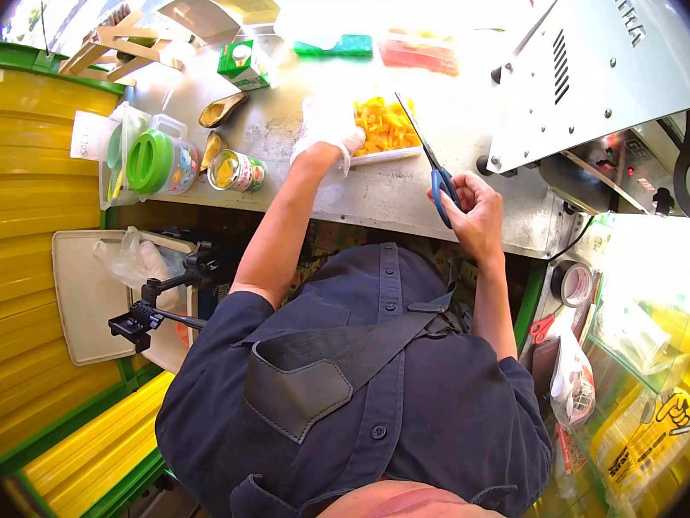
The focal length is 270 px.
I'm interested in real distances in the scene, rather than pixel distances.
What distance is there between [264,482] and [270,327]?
16.0 centimetres

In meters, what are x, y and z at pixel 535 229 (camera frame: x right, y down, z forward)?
(0.384, -0.056, 0.435)

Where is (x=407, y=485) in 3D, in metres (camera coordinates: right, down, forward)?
(0.027, 0.099, 0.082)

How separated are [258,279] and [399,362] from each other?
224 millimetres

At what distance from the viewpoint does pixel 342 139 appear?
0.33m

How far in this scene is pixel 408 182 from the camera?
470 millimetres

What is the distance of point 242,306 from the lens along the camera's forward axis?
32.8cm

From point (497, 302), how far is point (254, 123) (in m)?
0.57

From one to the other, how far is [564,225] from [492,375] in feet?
1.38

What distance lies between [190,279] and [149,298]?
0.13 metres

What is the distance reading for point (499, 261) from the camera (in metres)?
0.33

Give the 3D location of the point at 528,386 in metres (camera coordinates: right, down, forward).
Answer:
(0.258, 0.183, 0.279)

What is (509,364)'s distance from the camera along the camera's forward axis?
33.1cm

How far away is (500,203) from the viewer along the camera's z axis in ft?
1.02

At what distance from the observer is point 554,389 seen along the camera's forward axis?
0.38 m

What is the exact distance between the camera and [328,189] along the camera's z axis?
0.50 m

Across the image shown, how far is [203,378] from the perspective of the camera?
0.688 ft

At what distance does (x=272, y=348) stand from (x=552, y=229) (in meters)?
0.55

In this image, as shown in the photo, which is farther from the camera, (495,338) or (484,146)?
(484,146)
